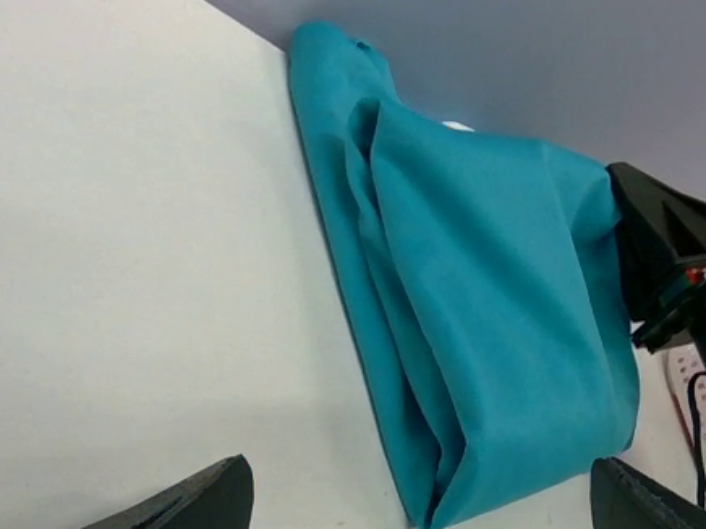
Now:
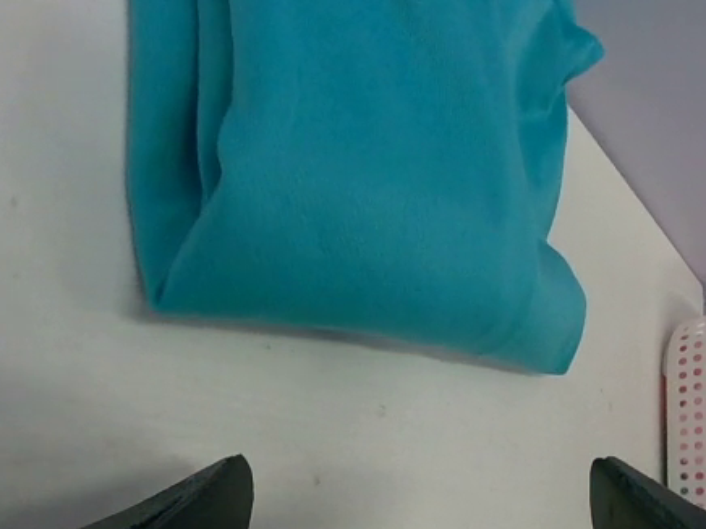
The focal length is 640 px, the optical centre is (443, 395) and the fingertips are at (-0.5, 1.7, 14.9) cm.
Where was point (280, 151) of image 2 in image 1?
[501, 429]
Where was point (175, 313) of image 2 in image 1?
out of view
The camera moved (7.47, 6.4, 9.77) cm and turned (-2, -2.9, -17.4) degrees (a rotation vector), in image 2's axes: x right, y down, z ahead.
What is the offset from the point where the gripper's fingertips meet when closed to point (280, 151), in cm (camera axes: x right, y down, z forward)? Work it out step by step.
Same point in image 1: (501, 429)
Lens distortion: small
With the camera's turn undone = (501, 429) rotated by (2, 2.9, 17.4) degrees = (524, 428)
Parallax in y = 428 - 151 = 277 px
Pixels from centre = 428 - 395 = 33 px
Depth = (focal length · move down - pixels from centre · move ahead) / parallax = (640 · 6.4 - 33 · 9.77) / 277 = (4096 - 322.41) / 277 = 3773.59 / 277 = 13.6 cm
Right of the camera = (x - centre x) · depth / focal length = (280 - 443) · 13.6 / 640 = -3.5 cm
Down from the camera = (y - centre y) · depth / focal length = (151 - 395) · 13.6 / 640 = -5.2 cm
From the fingertips = (right, down, depth) - fingertips = (-3.5, -5.2, 13.6) - (-0.5, 1.7, 14.9) = (-3.0, -6.9, -1.3) cm
Between the fingers? no
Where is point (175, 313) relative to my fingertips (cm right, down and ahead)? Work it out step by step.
Same point in image 1: out of view, so can't triangulate
Estimated depth ≈ 14.9 cm
Right of the camera = (x - centre x) · depth / focal length = (175 - 443) · 14.9 / 640 = -6.2 cm
Down from the camera = (y - centre y) · depth / focal length = (313 - 395) · 14.9 / 640 = -1.9 cm
From the fingertips = (right, down, depth) - fingertips = (-6.2, -1.9, 14.9) - (-0.5, 1.7, 14.9) = (-5.7, -3.6, 0.0) cm
Between the fingers? no
